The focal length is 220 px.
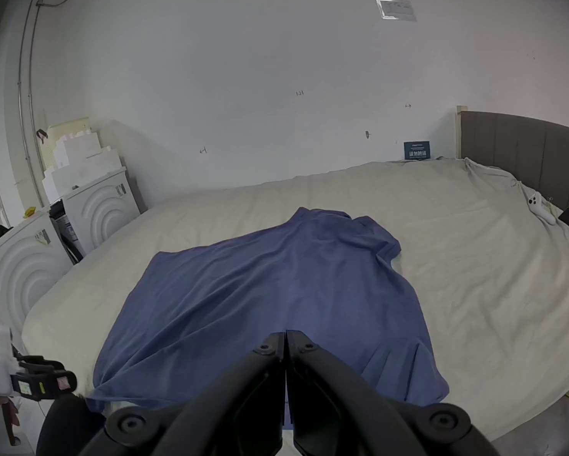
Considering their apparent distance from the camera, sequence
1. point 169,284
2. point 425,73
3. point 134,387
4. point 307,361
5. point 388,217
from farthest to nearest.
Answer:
1. point 425,73
2. point 388,217
3. point 169,284
4. point 134,387
5. point 307,361

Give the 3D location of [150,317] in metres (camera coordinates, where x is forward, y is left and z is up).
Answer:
(0.378, 0.281, -0.183)

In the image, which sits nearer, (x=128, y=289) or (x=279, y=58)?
(x=128, y=289)

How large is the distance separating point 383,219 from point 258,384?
0.578 m

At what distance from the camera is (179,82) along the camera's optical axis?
3.547 feet

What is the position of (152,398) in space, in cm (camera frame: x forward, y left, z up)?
(22.0, 19.9, -25.0)

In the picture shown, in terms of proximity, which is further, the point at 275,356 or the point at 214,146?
the point at 214,146

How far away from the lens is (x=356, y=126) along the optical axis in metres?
1.117

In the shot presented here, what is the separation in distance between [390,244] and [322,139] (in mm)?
929

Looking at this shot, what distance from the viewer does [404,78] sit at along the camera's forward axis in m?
0.943

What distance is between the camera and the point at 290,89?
1069 millimetres

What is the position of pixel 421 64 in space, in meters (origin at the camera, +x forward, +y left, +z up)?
(0.875, -0.786, 0.966)

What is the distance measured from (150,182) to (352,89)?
147.2cm

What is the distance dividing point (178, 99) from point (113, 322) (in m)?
1.301

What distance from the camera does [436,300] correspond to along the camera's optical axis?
29.7 cm

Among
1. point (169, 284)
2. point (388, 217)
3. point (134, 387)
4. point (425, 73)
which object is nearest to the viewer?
point (134, 387)

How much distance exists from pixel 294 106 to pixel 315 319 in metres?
1.138

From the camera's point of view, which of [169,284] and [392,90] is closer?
[169,284]

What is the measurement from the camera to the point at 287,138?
1.195 m

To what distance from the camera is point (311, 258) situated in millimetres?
457

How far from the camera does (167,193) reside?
142.9cm

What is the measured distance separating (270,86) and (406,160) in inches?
34.45

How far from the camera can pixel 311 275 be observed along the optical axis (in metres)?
0.413
